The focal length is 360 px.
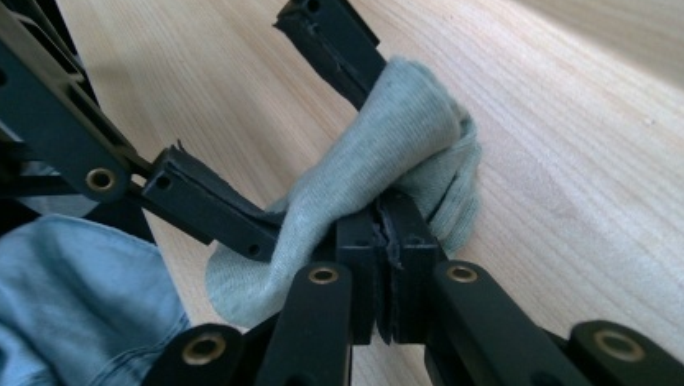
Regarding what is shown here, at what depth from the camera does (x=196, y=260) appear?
143 millimetres

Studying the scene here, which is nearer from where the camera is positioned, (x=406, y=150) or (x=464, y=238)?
(x=406, y=150)

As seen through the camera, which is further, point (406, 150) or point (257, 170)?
point (257, 170)

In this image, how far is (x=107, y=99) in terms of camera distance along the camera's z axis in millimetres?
202

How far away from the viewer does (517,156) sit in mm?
119

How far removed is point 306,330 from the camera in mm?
47

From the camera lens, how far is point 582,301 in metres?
0.10

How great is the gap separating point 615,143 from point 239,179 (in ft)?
0.44

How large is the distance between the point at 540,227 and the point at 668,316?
36mm

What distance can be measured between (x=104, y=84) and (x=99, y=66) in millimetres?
19

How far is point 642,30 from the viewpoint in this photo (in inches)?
4.79

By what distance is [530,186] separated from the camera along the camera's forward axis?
4.47 inches

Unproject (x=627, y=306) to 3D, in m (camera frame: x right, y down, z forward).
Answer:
(0.076, 0.030, 0.095)

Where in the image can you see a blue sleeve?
(66, 309)

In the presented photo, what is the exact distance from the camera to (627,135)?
0.362 ft

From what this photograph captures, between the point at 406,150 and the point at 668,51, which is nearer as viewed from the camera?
the point at 406,150

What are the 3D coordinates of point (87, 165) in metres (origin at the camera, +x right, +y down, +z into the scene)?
(-0.049, -0.005, 0.068)

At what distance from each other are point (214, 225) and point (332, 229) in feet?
0.09
